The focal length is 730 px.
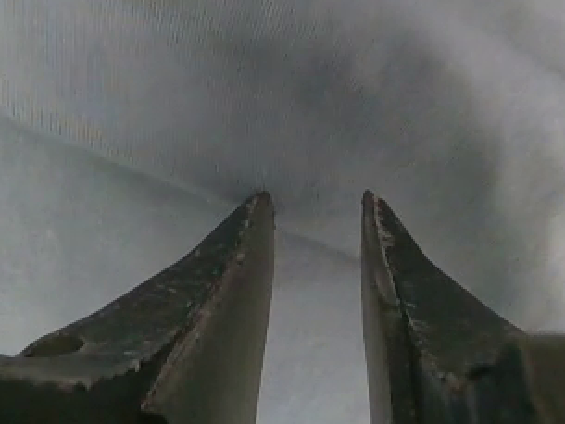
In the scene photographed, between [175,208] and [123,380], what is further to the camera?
[175,208]

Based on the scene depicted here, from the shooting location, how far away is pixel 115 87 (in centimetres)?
14.0

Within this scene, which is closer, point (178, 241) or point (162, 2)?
point (162, 2)

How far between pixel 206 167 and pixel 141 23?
34 mm

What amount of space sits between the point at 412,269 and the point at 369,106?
0.204ft

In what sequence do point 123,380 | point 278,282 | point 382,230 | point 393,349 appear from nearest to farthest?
point 123,380
point 393,349
point 382,230
point 278,282

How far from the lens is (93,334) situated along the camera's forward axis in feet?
0.272

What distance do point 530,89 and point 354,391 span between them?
0.097 meters

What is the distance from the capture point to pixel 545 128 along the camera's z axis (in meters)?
0.164

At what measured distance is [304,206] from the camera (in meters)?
0.167

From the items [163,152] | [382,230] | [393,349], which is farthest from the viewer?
[163,152]

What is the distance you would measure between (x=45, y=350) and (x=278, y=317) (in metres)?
0.109

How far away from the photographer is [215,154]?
154 mm

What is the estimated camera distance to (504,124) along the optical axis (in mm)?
161

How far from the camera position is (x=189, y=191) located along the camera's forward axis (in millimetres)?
157

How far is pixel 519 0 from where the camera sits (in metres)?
0.170

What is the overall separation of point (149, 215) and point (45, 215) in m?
0.021

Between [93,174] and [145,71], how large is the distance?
0.93 inches

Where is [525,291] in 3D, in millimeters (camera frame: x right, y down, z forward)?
(62, 20, 186)

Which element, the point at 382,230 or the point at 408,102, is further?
the point at 408,102

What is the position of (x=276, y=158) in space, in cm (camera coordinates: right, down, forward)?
(-0.1, -1.2, 15.9)

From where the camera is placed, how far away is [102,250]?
15.7cm

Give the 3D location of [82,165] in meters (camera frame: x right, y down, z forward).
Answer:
(-0.039, -0.009, 0.146)
